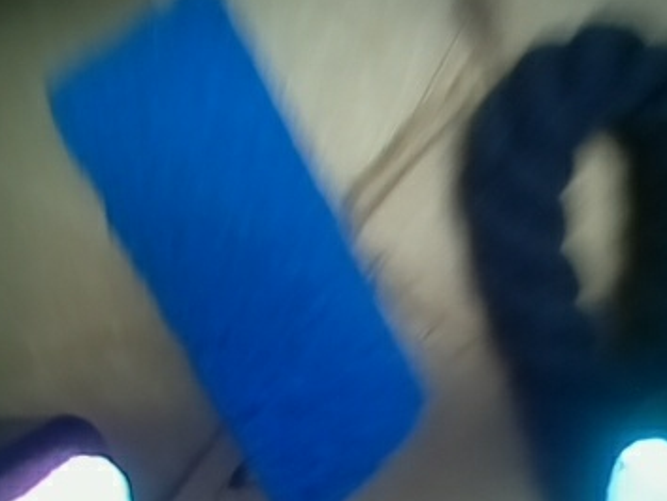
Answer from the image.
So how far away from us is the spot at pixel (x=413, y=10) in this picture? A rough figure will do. 117mm
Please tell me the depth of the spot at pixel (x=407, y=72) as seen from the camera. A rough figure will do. 117mm
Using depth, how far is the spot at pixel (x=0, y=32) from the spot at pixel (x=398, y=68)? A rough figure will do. 75mm
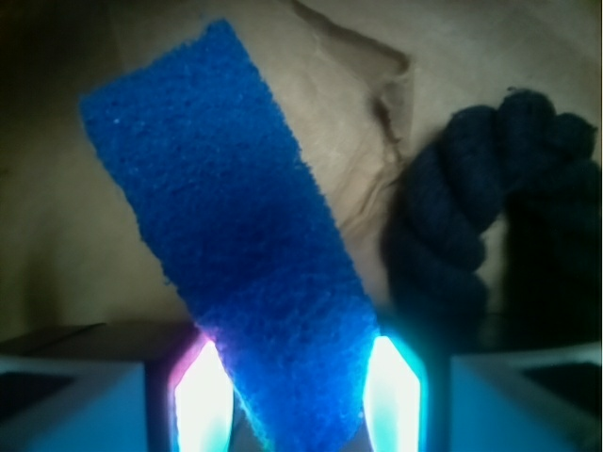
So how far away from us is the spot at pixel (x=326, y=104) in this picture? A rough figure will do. 83mm
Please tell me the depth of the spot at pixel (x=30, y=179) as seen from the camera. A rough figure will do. 84mm
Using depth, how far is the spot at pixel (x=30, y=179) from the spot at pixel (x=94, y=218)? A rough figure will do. 23mm
